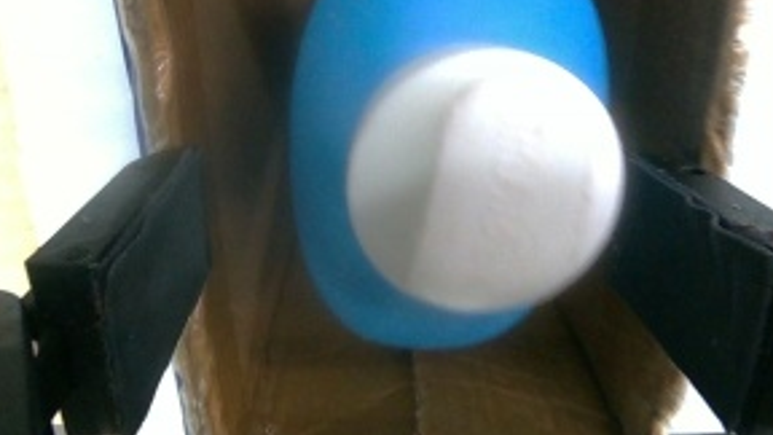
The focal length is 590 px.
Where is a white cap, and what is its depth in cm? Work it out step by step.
Location: (487, 162)
Endpoints: (347, 179), (621, 179)
Apparent size = 621 - 347 = 274 px
True size: about 3.1 cm
Depth = focal length * true size / apparent size = 590 * 3.1 / 274 = 6.7 cm
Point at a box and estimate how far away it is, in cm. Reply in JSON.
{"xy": [318, 409], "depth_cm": 14.3}
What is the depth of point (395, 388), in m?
0.14
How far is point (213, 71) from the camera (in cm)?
12.9
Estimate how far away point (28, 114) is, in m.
0.28
